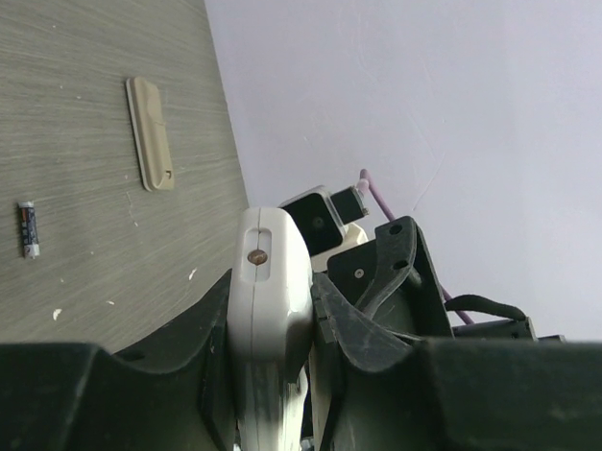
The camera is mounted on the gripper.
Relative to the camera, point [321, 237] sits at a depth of 289 mm.
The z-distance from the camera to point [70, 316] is 333 mm.
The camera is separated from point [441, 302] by 208 mm.
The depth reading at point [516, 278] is 785 mm.
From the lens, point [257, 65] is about 774 mm away.
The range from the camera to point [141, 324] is 423 mm.
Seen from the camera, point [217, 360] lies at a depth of 84 mm.
